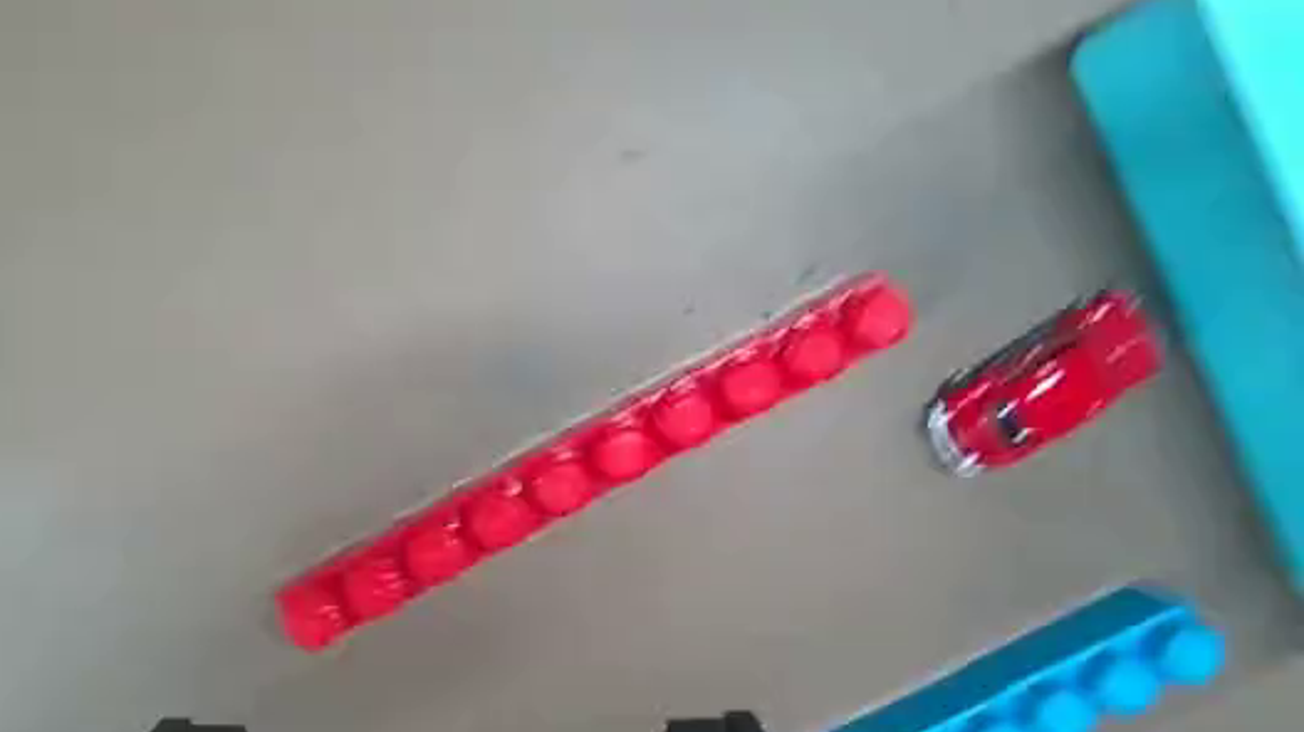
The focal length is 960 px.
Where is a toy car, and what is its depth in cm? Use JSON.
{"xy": [1045, 382], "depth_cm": 42.6}
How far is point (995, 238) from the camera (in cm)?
45.5
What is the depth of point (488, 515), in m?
0.417
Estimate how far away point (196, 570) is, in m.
0.468
